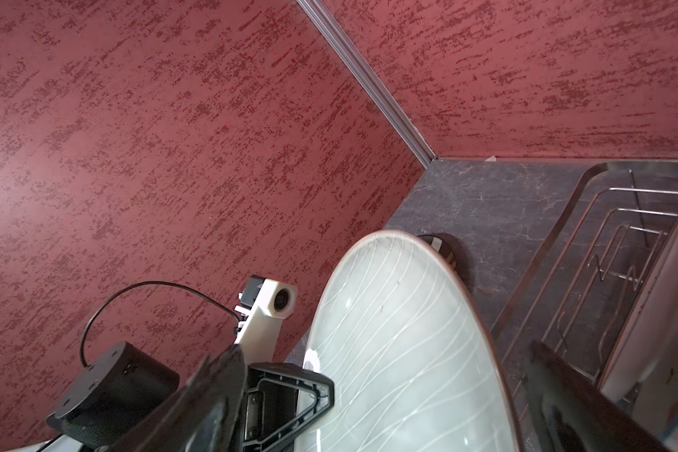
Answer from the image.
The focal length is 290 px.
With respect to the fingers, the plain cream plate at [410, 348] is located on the right.
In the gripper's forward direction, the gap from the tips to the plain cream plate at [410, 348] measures 47 millimetres.
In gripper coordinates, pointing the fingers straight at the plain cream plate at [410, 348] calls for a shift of 18 millimetres to the right and 56 millimetres down.
